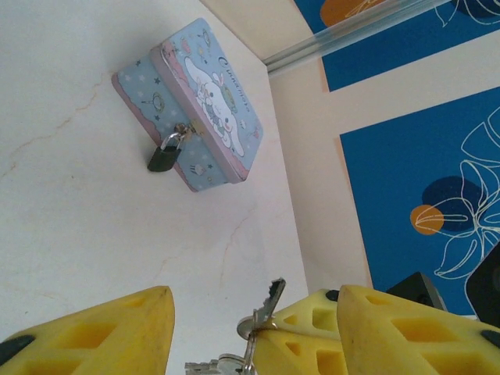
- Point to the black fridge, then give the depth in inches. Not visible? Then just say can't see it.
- can't see it
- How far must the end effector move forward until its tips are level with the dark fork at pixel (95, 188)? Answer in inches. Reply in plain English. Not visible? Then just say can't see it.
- can't see it
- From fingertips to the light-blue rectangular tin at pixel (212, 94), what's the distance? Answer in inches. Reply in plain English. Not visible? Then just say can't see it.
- Around 11.7 in to the light-blue rectangular tin at pixel (212, 94).
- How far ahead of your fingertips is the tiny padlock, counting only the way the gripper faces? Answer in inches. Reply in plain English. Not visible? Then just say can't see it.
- Looks like 9.6 in.
